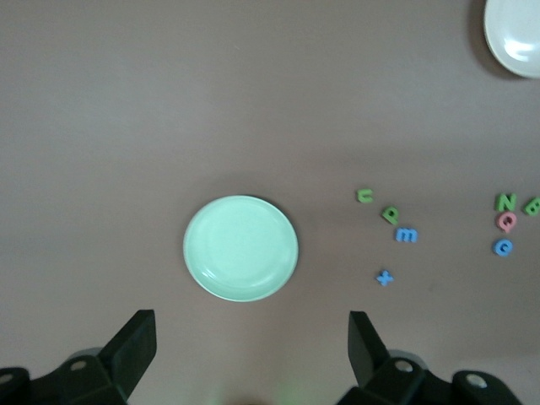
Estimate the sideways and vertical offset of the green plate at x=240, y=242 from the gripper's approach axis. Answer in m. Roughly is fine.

It's 0.05 metres to the left and 0.04 metres down.

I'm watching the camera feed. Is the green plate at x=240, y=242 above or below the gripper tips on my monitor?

In the photo, the green plate at x=240, y=242 is above the gripper tips.

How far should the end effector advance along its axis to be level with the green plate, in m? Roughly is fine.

Around 0.43 metres forward.

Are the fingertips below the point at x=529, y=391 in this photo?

No.

